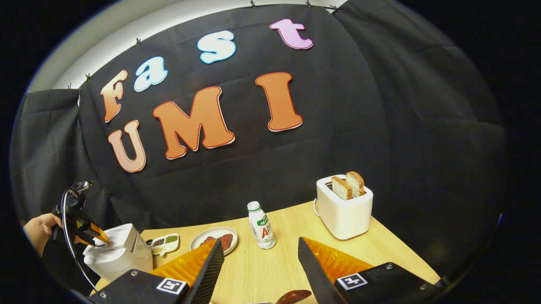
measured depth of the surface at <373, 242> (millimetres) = 357
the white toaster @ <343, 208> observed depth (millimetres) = 379
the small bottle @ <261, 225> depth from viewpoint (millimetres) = 449
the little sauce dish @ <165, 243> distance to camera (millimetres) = 538
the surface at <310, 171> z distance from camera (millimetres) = 763
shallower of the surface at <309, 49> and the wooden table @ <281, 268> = wooden table @ <281, 268>
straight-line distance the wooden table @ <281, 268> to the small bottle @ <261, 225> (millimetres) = 159
